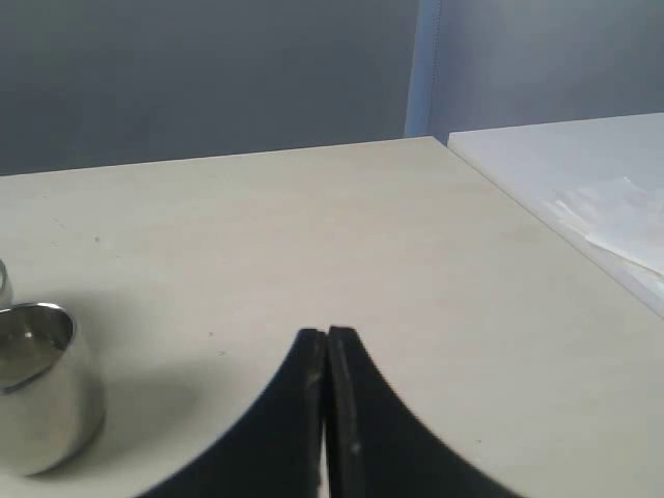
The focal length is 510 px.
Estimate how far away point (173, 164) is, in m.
0.64
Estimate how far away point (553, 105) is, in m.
1.17
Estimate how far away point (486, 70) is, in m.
1.05
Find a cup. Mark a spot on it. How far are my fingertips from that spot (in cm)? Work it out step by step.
Where the fingertips would meet: pixel (328, 363), depth ≈ 12.0 cm
Cup: pixel (52, 389), depth ≈ 25.9 cm
Ahead = object depth - fingertip depth = 25.9 - 12.0 = 13.9 cm
Right of the fingertips ≈ -13.9 cm
Down from the fingertips ≈ 4.9 cm
Total distance = √(ahead² + right² + down²) = √(13.9² + (-13.9)² + 4.9²) = 20.3 cm
